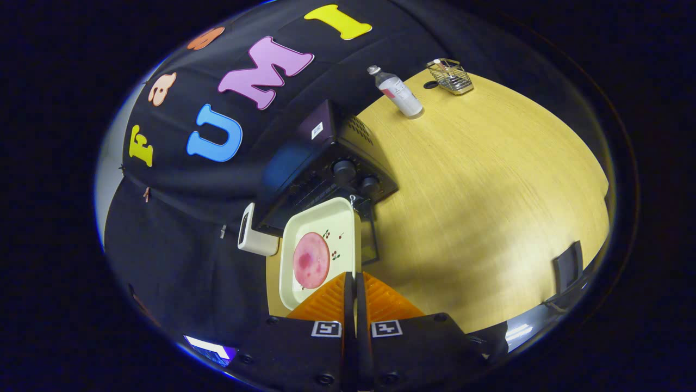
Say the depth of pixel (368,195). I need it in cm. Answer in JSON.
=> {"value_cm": 34}
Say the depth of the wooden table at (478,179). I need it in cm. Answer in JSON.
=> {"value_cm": 25}
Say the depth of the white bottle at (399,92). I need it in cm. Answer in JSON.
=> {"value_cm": 33}
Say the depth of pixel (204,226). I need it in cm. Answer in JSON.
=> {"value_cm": 74}
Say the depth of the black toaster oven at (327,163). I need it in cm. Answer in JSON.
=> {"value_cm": 26}
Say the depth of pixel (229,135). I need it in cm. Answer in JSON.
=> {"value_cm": 64}
